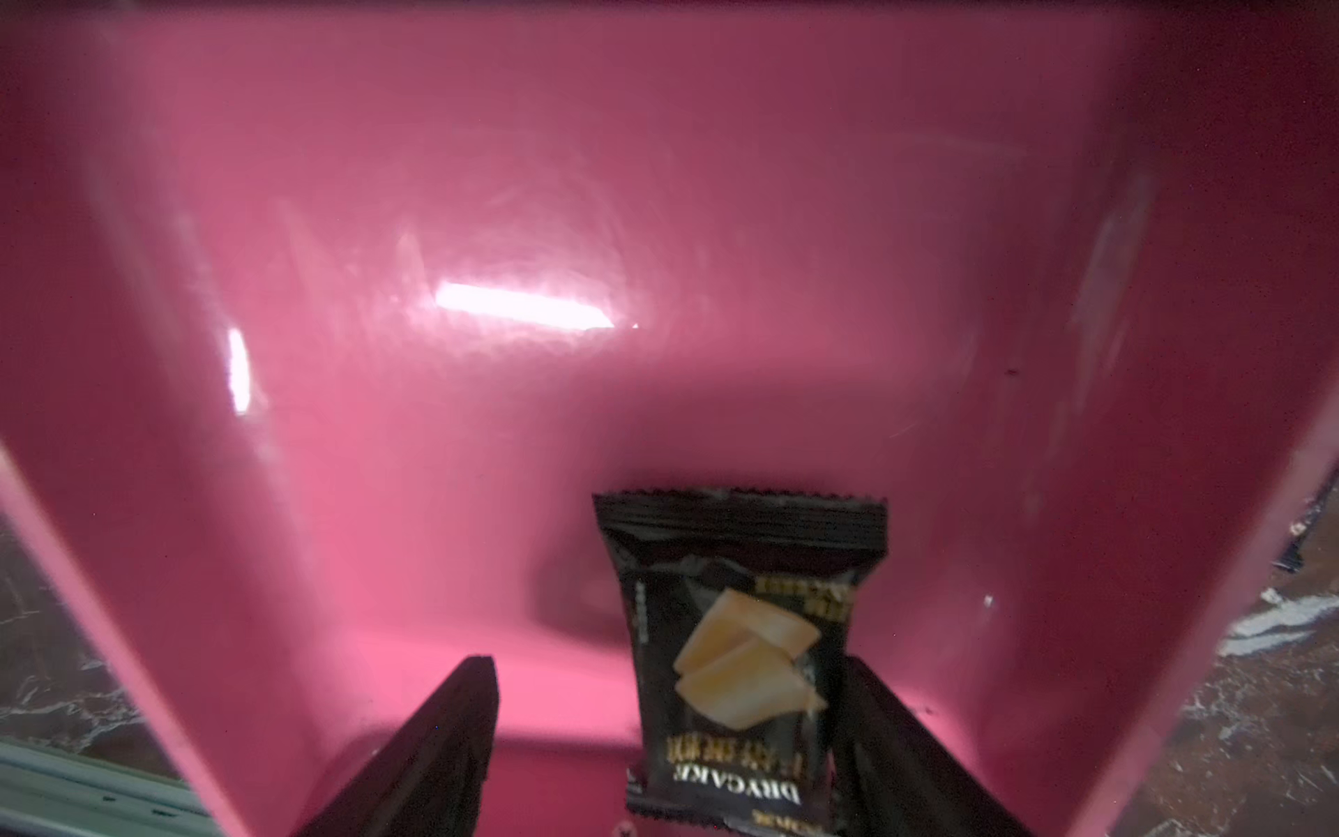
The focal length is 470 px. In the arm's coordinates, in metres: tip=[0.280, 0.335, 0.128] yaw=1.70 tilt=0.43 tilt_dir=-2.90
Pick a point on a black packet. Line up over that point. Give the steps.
Black packet: at (740, 638)
Going straight down, the gripper lands at: (661, 680)
Error right in the picture ≈ 0.014 m
Error up in the picture ≈ 0.014 m
Picture right, in the arm's axes = (cos(yaw), sin(yaw)) = (cos(1.70), sin(1.70)) = (-0.129, 0.992)
Picture up, in the arm's axes = (-sin(yaw), cos(yaw)) = (-0.992, -0.129)
Move = error right × picture right + error up × picture up = 0.014 × (-0.129, 0.992) + 0.014 × (-0.992, -0.129) = (-0.016, 0.012) m
Target = tip + move = (0.280, 0.335) + (-0.016, 0.012) = (0.264, 0.347) m
Length of the move = √((-0.016)² + 0.012²) = 0.02000 m
Lined up before the move (within 0.02 m)? 0.02000 ≥ 0.02, so no
